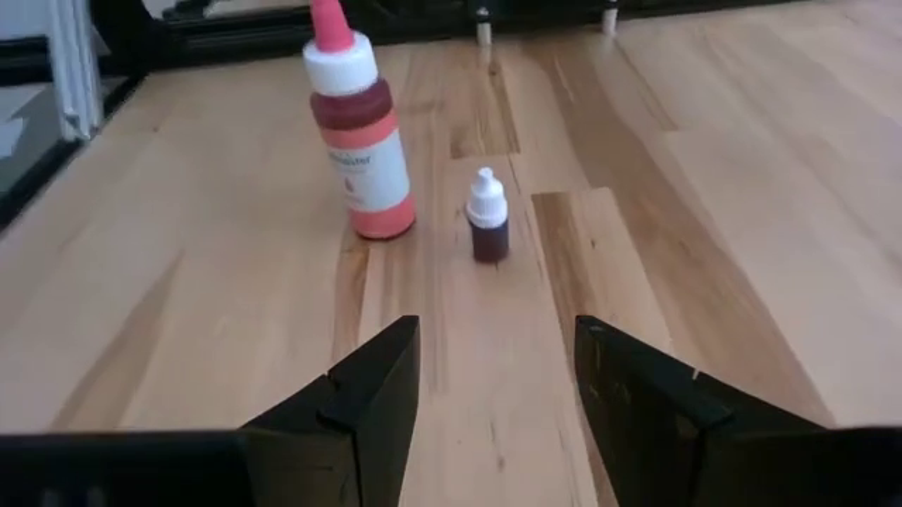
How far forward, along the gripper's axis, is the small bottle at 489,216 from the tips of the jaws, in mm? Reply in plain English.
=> Measured along the approach axis, the fingertips are short of the small bottle at 489,216 by 94 millimeters.
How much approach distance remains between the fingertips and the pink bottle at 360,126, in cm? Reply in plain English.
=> The approach depth from the fingertips to the pink bottle at 360,126 is about 9.9 centimeters.
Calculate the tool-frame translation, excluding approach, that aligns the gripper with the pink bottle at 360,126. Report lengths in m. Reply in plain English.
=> To center the pink bottle at 360,126 on the tool axis, the gripper moves 0.051 meters to the left and 0.040 meters up.
